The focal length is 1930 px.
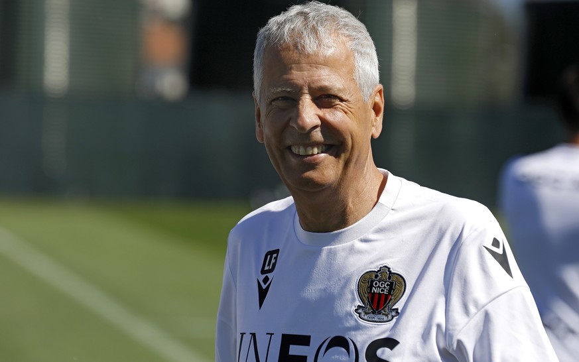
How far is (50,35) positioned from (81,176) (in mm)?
7967

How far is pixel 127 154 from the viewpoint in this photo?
151 ft

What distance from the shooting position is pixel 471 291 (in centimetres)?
502

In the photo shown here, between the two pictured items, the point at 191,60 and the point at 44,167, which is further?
the point at 191,60

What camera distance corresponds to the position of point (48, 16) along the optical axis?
2072 inches

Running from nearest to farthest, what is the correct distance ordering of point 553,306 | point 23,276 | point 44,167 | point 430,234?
point 430,234 < point 553,306 < point 23,276 < point 44,167

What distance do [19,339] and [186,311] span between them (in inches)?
151

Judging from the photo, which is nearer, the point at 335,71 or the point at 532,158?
the point at 335,71

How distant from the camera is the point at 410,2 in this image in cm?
5653

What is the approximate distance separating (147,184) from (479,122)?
320 inches

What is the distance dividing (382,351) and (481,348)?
14.6 inches

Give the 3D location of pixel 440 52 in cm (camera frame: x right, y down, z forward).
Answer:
(451, -386, 5781)

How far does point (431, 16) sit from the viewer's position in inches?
2277

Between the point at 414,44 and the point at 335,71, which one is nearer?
the point at 335,71

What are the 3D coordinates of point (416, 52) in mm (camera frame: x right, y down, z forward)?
(3722, -3790, 56719)

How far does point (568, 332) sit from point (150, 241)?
1059 inches

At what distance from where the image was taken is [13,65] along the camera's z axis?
53.5 meters

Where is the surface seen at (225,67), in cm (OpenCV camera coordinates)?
(-219, -389, 6637)

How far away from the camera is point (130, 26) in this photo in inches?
2188

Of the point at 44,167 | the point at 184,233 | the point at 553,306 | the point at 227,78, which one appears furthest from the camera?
the point at 227,78

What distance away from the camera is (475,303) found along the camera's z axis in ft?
16.4

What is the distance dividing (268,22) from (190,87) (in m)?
66.7

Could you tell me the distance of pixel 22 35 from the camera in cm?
5266
